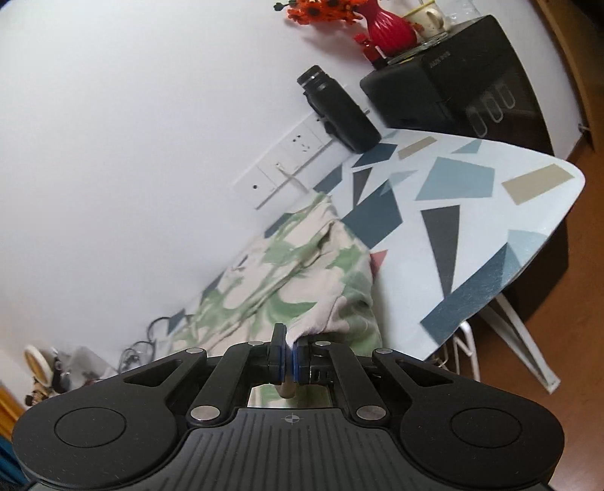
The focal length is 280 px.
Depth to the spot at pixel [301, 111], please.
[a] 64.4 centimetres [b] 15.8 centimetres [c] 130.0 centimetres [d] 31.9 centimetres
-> a
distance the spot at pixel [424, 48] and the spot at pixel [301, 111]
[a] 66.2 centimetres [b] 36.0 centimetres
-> b
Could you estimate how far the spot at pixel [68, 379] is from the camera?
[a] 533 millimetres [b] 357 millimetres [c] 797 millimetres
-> c
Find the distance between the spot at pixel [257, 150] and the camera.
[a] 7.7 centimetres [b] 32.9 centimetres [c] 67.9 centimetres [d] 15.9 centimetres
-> c
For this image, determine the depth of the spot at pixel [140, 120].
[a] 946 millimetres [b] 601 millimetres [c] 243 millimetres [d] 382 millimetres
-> b
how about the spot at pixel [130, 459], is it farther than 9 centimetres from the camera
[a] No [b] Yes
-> a
